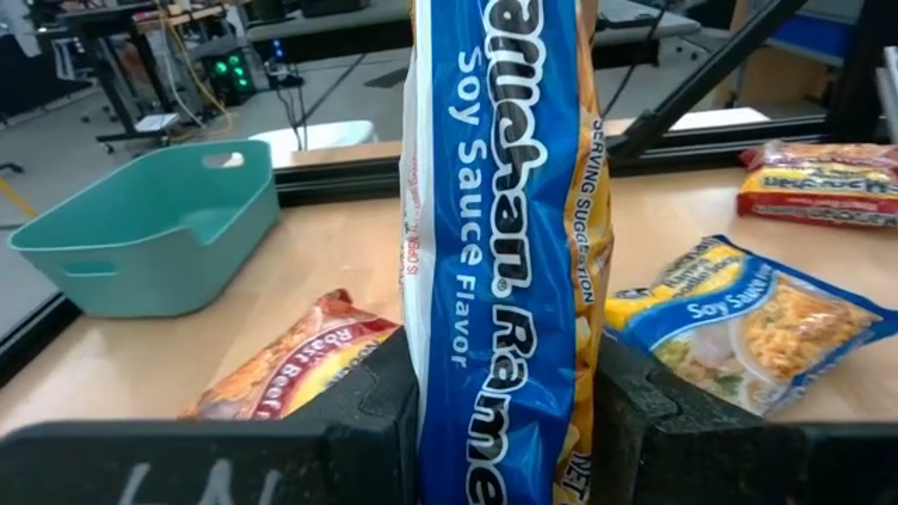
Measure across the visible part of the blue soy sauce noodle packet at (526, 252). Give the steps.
Real size ≈ 3.3 cm
Endpoints: (401, 252), (611, 252)
Size in the image = 611 - 401 = 210 px
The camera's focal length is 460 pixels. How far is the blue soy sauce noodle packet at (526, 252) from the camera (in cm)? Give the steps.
Depth = focal length × real size / size in the image = 460 × 3.3 / 210 = 7.2 cm
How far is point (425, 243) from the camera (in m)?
0.072
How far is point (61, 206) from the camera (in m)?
0.367
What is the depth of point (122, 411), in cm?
28.9
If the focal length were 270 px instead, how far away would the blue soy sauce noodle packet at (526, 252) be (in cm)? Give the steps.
Depth = focal length × real size / size in the image = 270 × 3.3 / 210 = 4.2 cm
